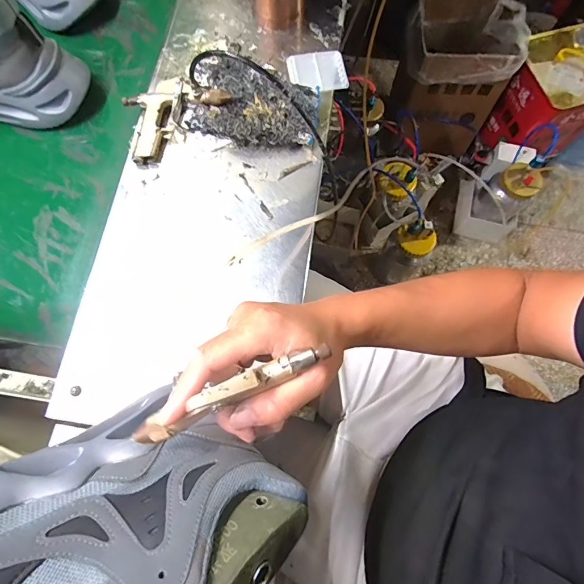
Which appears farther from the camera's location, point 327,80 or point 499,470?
point 327,80

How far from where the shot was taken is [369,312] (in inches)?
11.02

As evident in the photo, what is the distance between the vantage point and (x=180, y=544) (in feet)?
0.651

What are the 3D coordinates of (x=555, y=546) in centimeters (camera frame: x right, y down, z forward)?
(13.7, 13.3, 19.4)

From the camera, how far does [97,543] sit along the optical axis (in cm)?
19.5

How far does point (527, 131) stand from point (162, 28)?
101.2 cm

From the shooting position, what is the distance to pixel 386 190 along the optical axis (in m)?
0.978

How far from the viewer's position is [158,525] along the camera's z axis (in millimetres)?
206

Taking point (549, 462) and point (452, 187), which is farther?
point (452, 187)

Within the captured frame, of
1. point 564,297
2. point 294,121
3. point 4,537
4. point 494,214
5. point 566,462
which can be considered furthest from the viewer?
point 494,214

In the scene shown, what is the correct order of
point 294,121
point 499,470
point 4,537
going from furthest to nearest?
point 294,121
point 499,470
point 4,537

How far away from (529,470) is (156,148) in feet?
1.514

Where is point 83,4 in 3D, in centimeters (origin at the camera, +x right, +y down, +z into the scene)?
(-28.5, -39.4, 49.6)

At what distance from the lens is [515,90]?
1028 mm

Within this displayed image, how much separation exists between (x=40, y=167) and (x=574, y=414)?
1.927ft

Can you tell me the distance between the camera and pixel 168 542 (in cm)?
19.9

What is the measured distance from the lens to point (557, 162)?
3.971ft

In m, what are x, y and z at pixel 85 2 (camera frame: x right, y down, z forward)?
(-0.282, -0.395, 0.495)

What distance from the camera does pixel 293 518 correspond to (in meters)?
0.234

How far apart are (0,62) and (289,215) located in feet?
1.173

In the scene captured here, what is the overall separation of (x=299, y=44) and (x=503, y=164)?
0.803 meters

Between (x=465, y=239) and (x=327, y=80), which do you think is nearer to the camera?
(x=327, y=80)

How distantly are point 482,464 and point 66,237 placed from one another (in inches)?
18.84
